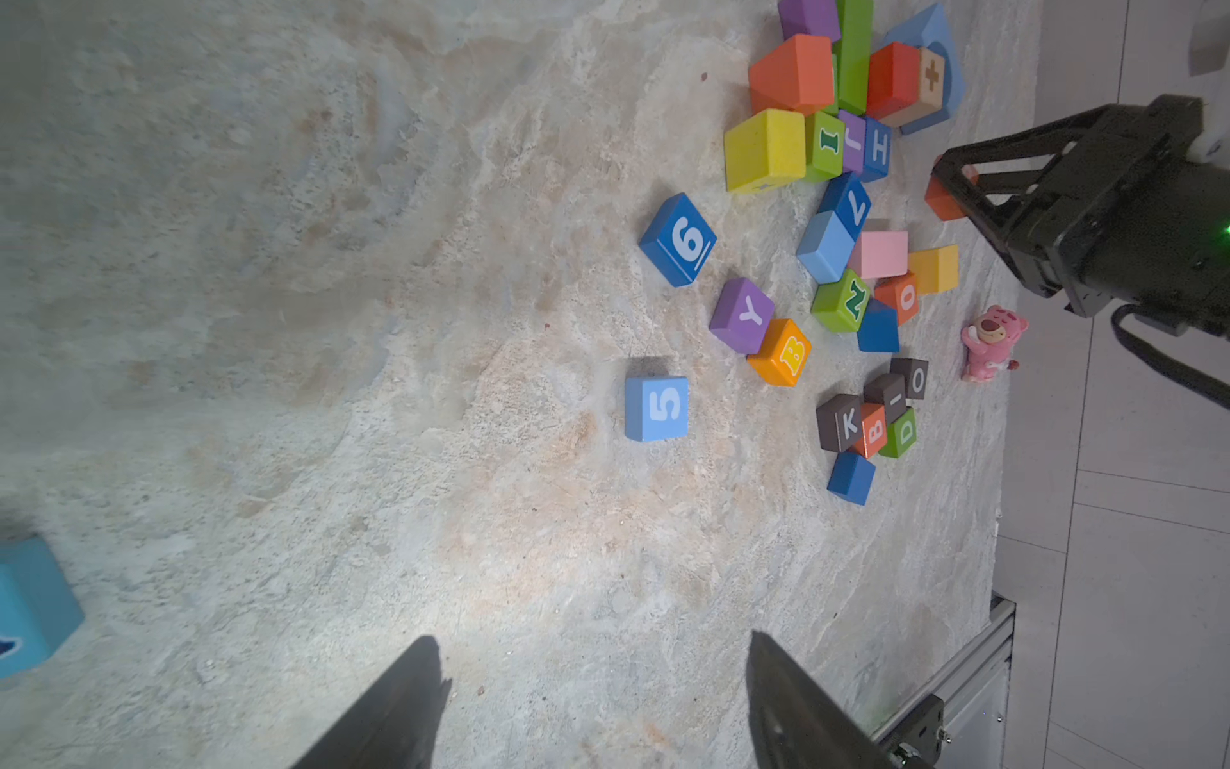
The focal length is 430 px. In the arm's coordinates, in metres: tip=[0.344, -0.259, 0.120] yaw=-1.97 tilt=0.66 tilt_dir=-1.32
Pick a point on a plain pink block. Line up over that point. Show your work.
Plain pink block: pixel (880, 254)
Spot straight below the gripper: (469, 511)
Gap right in the image: about 0.278 m
Gap up in the image: about 0.127 m
Image right, in the arm's axes = (cos(yaw), sin(yaw)) = (cos(-1.97), sin(-1.97)) = (-0.389, -0.921)
Image up, in the arm's axes = (-sin(yaw), cos(yaw)) = (0.921, -0.389)
Move = gap right * image right + gap up * image up = 0.278 * (-0.389, -0.921) + 0.127 * (0.921, -0.389) = (0.009, -0.305) m
Goal = tip + move = (0.344, -0.259) + (0.009, -0.305) = (0.353, -0.564) m
Distance to move = sqrt(0.009^2 + (-0.305)^2) = 0.305 m
Lined up before moving (within 0.02 m)? 0.305 >= 0.02, so no
